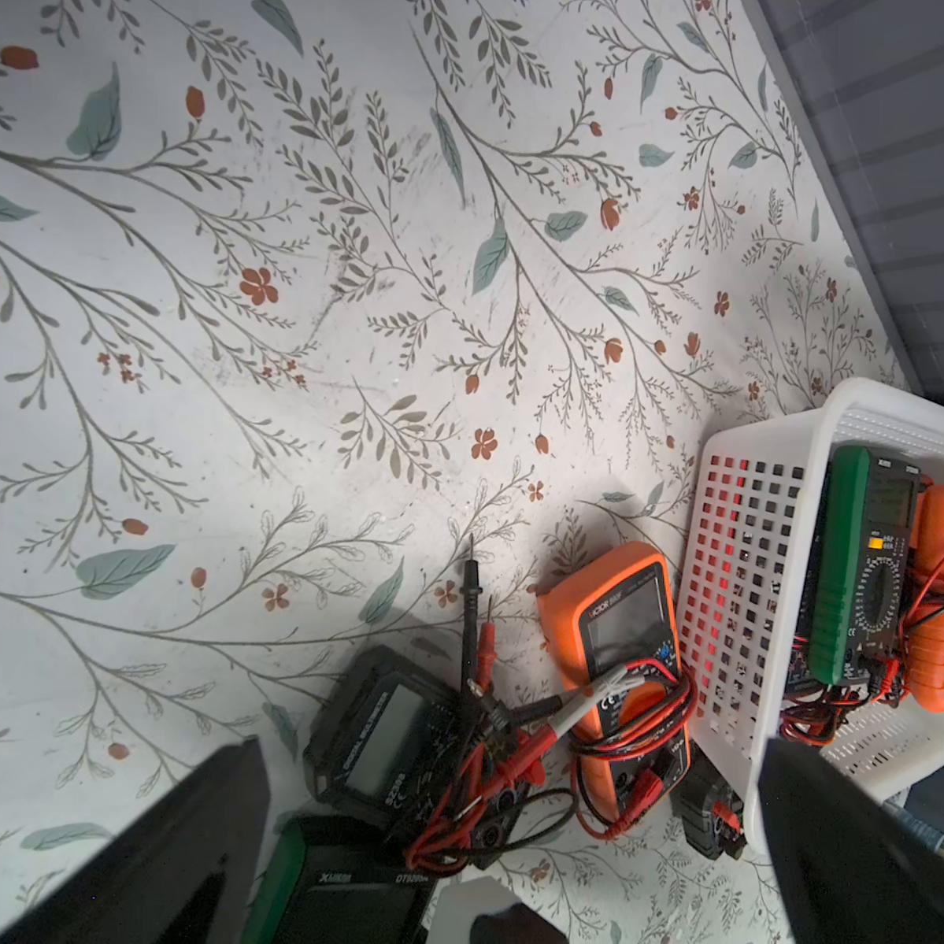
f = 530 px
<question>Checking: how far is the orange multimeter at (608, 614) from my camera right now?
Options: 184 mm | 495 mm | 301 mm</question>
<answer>301 mm</answer>
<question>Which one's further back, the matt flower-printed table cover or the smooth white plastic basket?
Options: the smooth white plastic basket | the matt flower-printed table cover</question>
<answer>the smooth white plastic basket</answer>
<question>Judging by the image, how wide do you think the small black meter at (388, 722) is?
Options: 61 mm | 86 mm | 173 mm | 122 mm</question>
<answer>61 mm</answer>
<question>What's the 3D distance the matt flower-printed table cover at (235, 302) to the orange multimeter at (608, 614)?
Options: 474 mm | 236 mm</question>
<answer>236 mm</answer>
